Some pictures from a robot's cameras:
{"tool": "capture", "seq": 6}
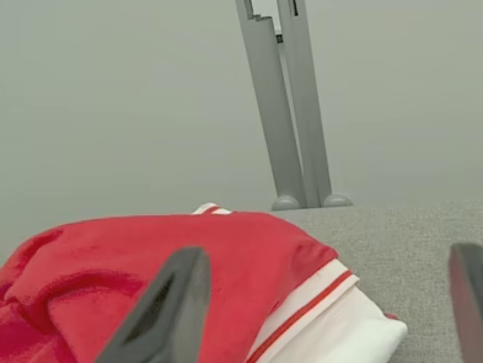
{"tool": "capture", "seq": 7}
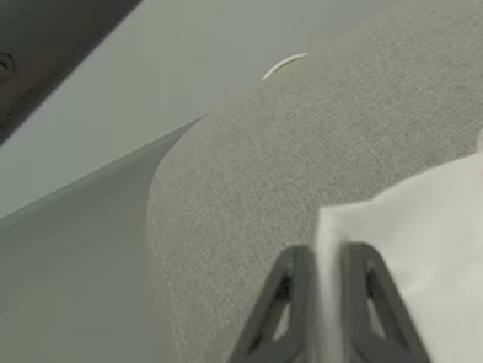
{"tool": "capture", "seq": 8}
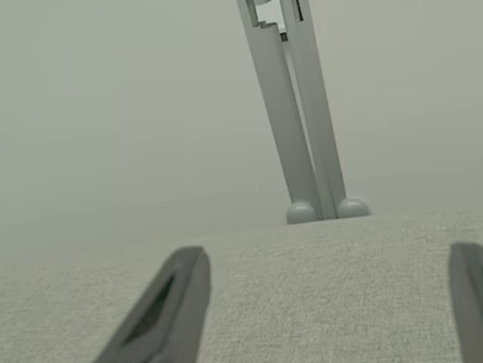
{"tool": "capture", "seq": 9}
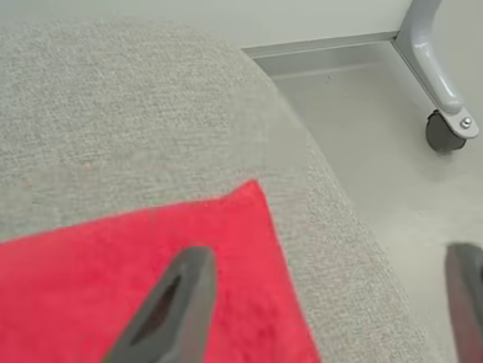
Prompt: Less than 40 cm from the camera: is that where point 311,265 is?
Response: yes

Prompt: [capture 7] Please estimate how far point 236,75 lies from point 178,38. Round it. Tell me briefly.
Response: Close to 11 cm.

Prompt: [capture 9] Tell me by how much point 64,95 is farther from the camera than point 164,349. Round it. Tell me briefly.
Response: My estimate is 22 cm.

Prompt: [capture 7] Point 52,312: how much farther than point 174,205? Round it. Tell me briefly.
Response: Roughly 49 cm farther from the camera.

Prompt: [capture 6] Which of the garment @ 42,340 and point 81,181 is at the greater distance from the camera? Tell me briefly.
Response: It would be point 81,181.

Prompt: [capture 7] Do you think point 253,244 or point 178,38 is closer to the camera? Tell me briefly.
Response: Point 253,244, by the look of it.

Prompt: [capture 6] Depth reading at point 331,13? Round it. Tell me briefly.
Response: About 69 cm.

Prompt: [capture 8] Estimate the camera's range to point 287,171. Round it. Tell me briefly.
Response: I'd estimate 78 cm.

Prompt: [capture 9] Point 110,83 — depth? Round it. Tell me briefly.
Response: That's 32 cm.

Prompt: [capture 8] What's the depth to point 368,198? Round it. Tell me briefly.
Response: Maybe 76 cm.

